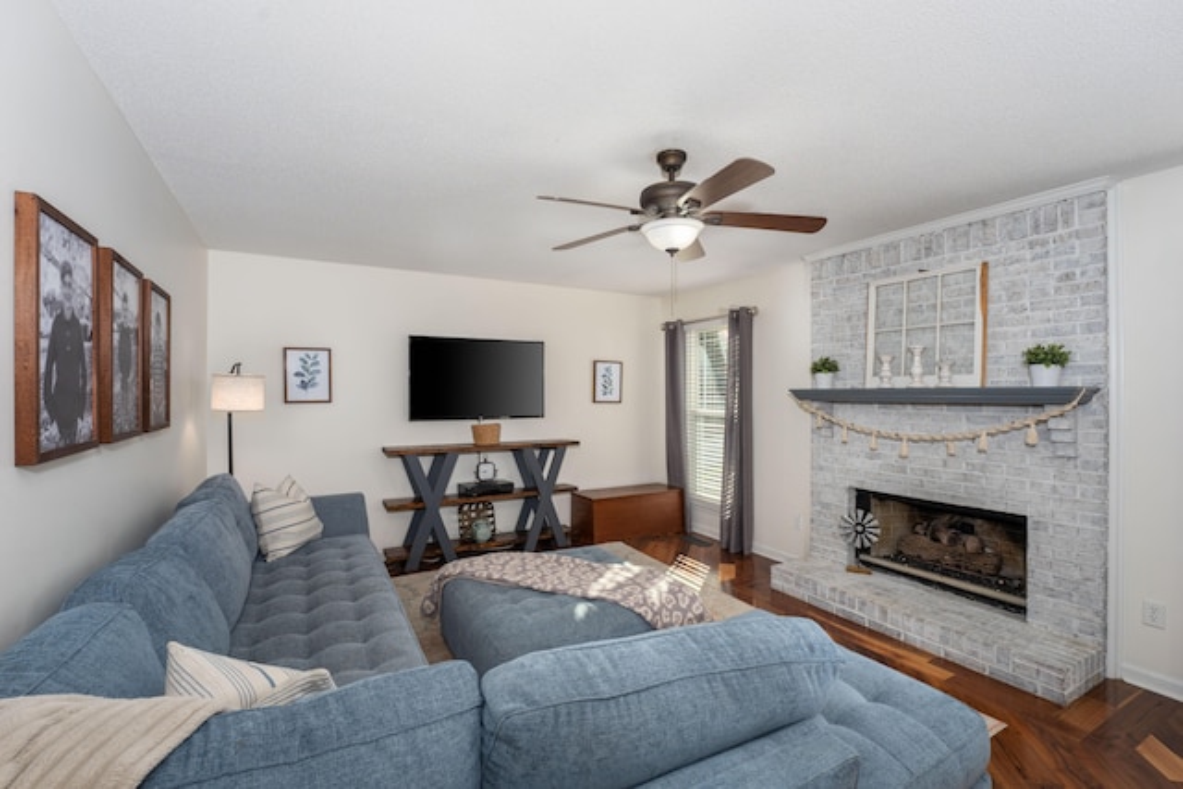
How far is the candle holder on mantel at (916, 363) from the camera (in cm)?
351.2
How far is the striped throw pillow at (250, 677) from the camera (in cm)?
110.3
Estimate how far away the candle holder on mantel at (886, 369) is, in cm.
366.6
